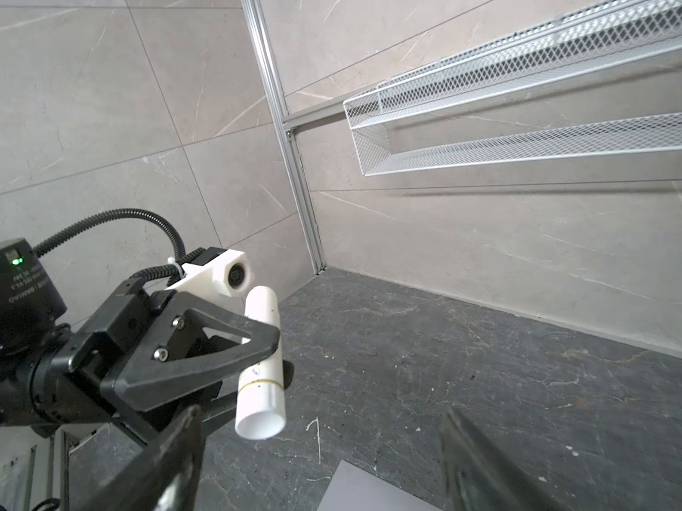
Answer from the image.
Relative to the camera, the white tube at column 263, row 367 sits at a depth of 6.2 inches.
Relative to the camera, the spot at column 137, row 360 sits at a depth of 5.8 inches.
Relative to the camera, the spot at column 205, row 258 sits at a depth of 9.9 inches.
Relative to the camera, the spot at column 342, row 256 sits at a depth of 35.7 inches.
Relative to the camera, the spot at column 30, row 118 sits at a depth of 18.8 inches.
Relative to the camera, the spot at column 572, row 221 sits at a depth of 18.8 inches.
